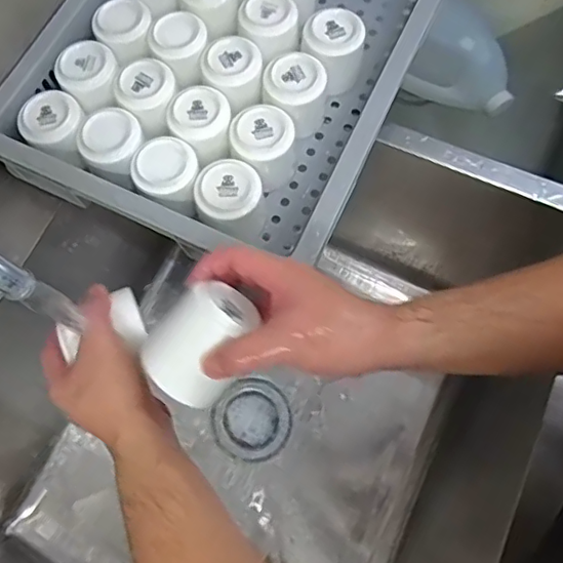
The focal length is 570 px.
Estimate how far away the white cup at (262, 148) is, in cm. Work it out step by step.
Edges: (265, 104), (265, 192)
True size ≈ 8.7 cm
Size in the image = 192 - 104 = 88 px
Distance from the camera = focal length * true size / size in the image = 570 * 8.7 / 88 = 56.4 cm
